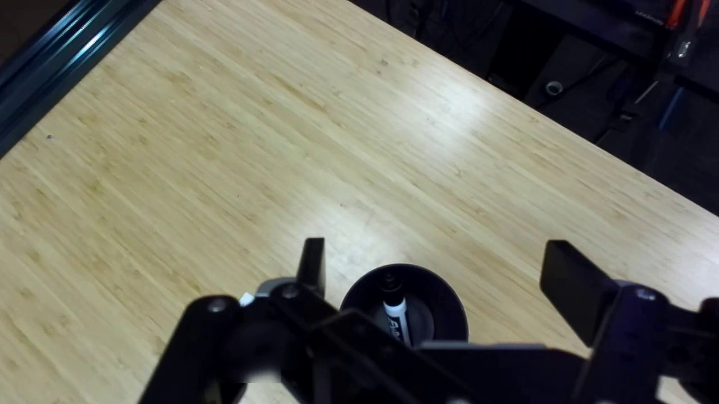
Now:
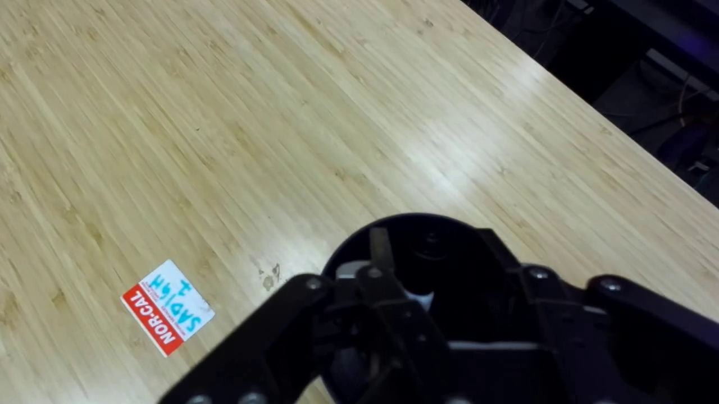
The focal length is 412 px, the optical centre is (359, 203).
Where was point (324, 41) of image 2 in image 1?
[308, 101]
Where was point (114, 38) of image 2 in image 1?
[159, 140]
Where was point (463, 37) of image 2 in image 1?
[412, 67]
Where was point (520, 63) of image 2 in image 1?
[461, 79]
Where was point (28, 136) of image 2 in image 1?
[129, 229]
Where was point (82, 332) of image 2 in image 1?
hidden
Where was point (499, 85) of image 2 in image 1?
[446, 102]
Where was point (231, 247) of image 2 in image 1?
[283, 274]
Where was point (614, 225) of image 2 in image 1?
[547, 195]
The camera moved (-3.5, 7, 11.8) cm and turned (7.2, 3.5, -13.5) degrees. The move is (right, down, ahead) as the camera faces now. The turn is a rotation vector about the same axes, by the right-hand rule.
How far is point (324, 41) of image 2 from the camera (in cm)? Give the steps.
Same point in image 1: (308, 101)
Lens distortion: small
Without the rotation = (308, 101) rotated by (-7.2, -3.5, 13.5) degrees = (303, 142)
Disparity in y = 142 − 41 = 101 px
Pixels from centre = 142 − 203 = -61 px
Depth = (focal length × move down − pixels from centre × move ahead) / disparity = (412 × 7 − (-61) × 11.8) / 101 = (2884 − (-719.8)) / 101 = 3603.8 / 101 = 35.7 cm
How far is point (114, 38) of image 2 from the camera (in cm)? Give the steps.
Same point in image 1: (159, 140)
Lens distortion: small
Without the rotation = (159, 140) rotated by (-7.2, -3.5, 13.5) degrees = (146, 142)
Disparity in y = 142 − 38 = 104 px
Pixels from centre = 142 − 203 = -61 px
Depth = (focal length × move down − pixels from centre × move ahead) / disparity = (412 × 7 − (-61) × 11.8) / 104 = (2884 − (-719.8)) / 104 = 3603.8 / 104 = 34.7 cm
